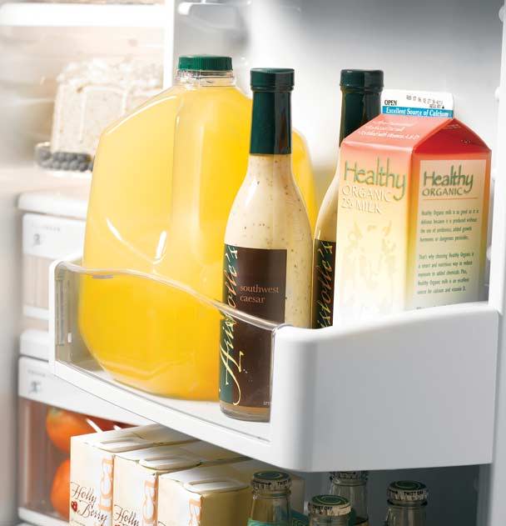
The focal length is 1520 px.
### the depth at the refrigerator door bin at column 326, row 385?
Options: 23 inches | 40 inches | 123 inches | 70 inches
40 inches

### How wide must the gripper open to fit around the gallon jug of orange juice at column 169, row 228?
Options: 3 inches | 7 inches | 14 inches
7 inches

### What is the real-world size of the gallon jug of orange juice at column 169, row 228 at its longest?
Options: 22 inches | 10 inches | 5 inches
10 inches

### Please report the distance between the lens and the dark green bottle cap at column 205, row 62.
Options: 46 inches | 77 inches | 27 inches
46 inches

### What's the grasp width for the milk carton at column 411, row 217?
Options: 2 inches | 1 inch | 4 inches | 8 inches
4 inches

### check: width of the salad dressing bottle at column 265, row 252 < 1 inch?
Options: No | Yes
No

